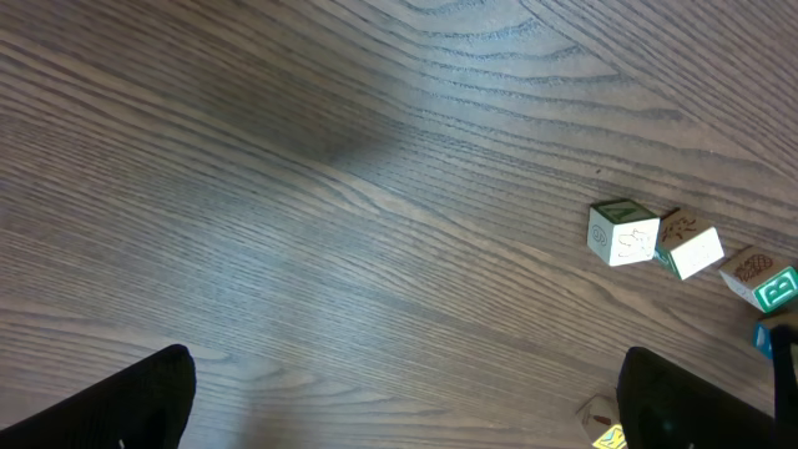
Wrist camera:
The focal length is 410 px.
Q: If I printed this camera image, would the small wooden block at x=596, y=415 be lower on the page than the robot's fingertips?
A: Yes.
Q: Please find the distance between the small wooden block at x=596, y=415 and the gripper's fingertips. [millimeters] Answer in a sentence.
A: The gap between the jaw tips and the small wooden block at x=596, y=415 is about 345 mm.
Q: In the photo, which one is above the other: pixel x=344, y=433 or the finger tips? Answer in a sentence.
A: In the photo, the finger tips are above pixel x=344, y=433.
